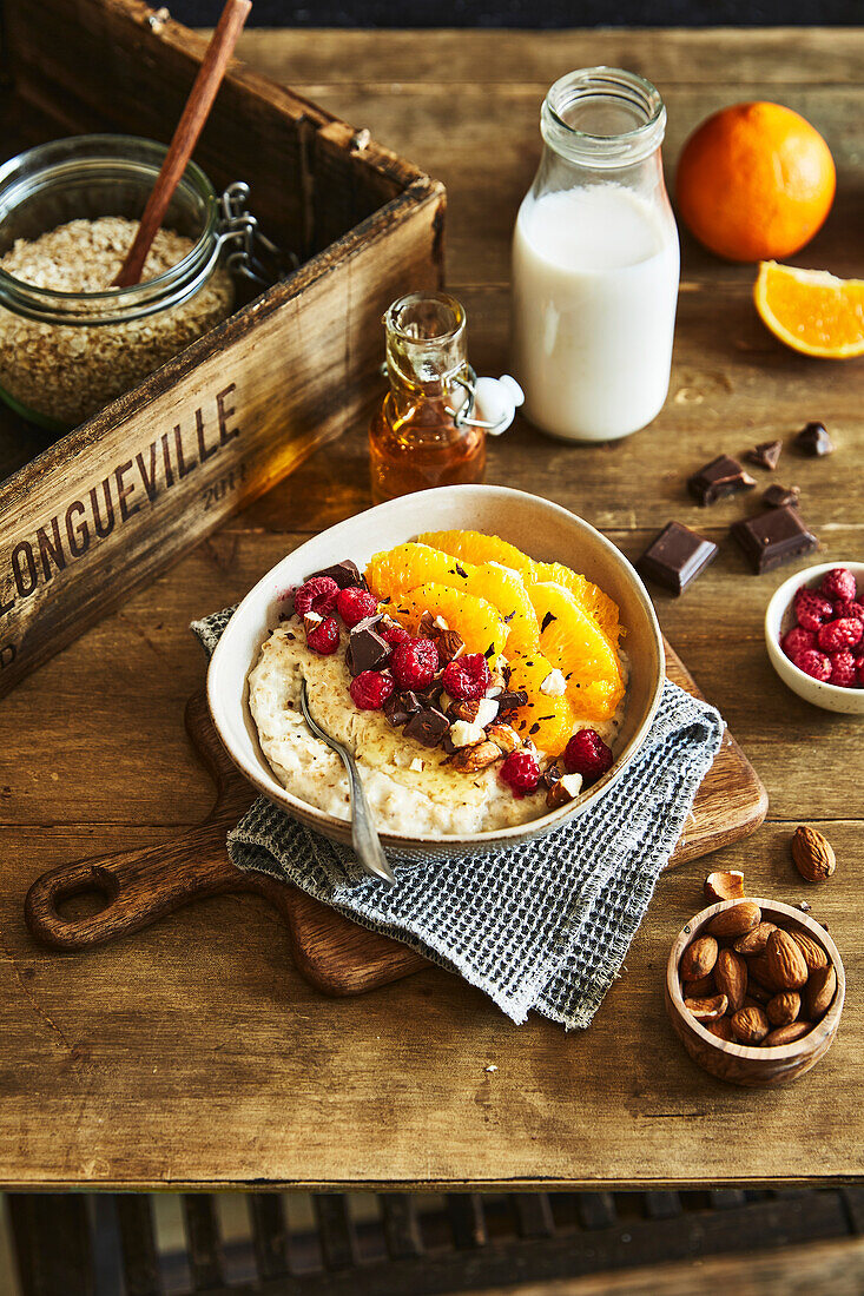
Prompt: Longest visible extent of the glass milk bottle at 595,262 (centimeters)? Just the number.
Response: 17.4

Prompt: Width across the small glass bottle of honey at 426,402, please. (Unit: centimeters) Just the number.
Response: 4.2

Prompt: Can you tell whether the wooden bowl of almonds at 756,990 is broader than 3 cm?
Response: Yes

